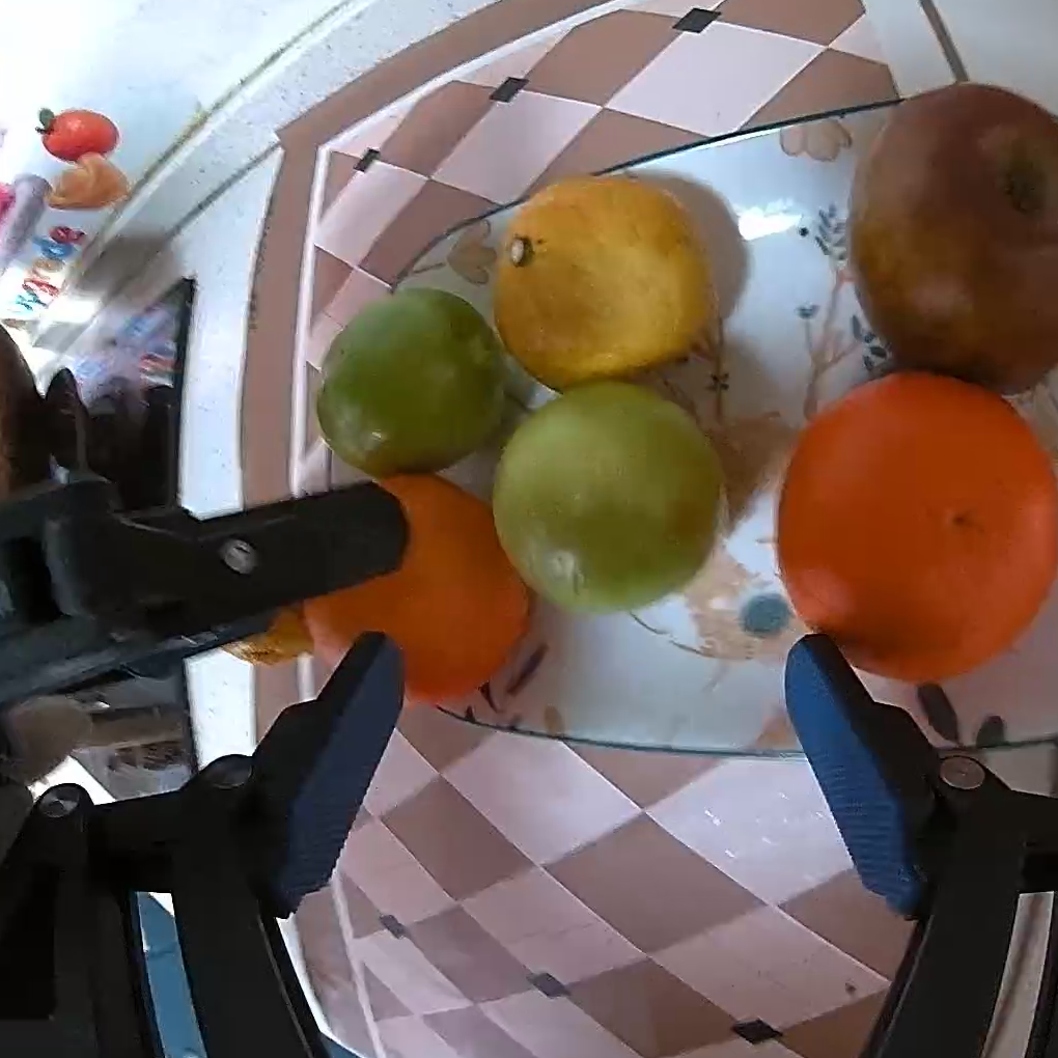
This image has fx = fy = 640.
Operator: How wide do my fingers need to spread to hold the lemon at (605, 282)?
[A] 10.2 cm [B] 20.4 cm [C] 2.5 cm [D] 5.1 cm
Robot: [D] 5.1 cm
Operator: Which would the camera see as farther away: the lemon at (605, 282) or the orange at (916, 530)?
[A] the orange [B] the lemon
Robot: [B] the lemon
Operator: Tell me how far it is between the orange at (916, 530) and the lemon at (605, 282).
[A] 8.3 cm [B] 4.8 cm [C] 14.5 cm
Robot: [A] 8.3 cm
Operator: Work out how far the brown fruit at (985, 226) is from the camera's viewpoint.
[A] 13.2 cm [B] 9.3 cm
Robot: [B] 9.3 cm
